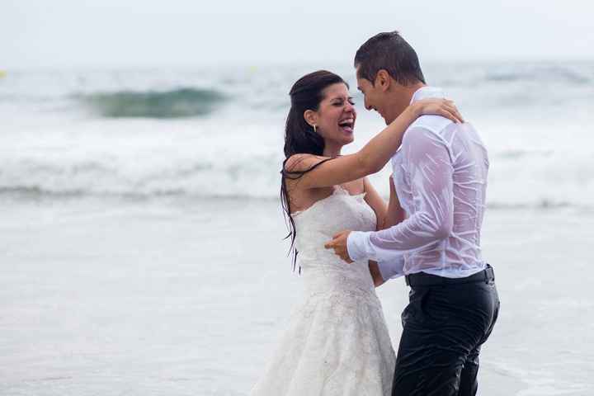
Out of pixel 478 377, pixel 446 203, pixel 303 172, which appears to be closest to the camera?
pixel 446 203

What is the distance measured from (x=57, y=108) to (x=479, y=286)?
4093cm

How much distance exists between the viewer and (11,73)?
61.3 metres

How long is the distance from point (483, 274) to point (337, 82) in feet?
4.21

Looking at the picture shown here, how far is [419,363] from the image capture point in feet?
18.9

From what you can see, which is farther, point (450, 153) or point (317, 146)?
point (317, 146)

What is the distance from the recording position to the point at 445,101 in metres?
5.68

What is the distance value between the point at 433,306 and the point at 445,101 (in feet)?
2.15

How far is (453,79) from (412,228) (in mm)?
41176

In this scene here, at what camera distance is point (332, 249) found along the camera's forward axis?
21.4 ft

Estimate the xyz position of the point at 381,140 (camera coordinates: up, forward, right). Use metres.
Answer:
(0.18, 5.89, 0.27)

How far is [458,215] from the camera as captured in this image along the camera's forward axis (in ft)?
18.7

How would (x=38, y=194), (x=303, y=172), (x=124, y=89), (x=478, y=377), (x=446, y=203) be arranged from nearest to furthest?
(x=446, y=203)
(x=303, y=172)
(x=478, y=377)
(x=38, y=194)
(x=124, y=89)

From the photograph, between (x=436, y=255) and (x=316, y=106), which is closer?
(x=436, y=255)

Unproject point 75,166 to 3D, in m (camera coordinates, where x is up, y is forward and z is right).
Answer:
(0.51, 29.61, -3.57)

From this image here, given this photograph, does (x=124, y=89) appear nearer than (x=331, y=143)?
No

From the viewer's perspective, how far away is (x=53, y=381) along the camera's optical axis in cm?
1014

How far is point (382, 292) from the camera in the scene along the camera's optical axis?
1357 centimetres

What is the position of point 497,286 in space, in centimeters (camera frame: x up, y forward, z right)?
(-66, 1374, 150)

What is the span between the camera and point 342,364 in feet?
20.6

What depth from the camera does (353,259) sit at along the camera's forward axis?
5941mm

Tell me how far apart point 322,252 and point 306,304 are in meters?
0.20

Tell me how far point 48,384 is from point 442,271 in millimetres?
4714
